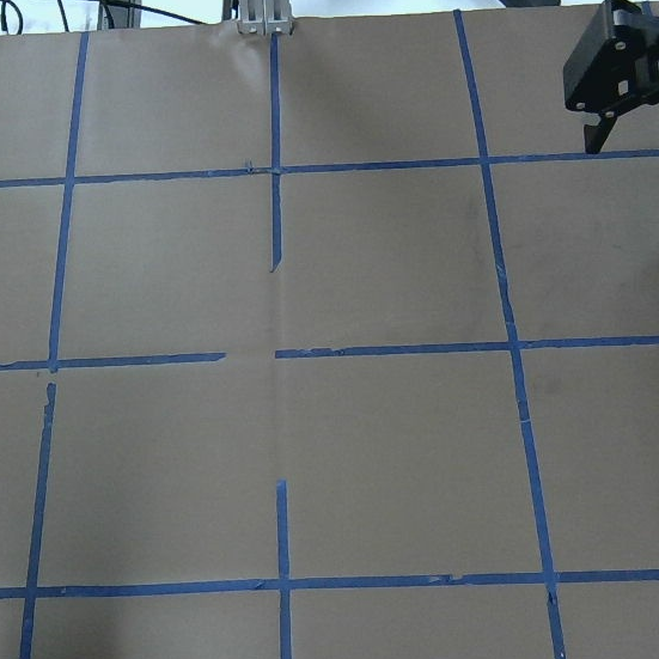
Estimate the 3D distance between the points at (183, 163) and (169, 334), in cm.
22.4
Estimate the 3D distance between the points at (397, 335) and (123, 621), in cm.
40.0
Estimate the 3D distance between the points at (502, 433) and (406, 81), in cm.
46.6
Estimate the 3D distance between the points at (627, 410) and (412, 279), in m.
0.257
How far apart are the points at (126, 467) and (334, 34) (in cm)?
61.2
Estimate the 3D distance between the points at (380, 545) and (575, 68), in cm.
47.4
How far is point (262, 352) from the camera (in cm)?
88.4
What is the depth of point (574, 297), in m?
0.895
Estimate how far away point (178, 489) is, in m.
0.829
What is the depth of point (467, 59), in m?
1.036
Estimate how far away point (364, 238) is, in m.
0.941
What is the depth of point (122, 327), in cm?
90.9
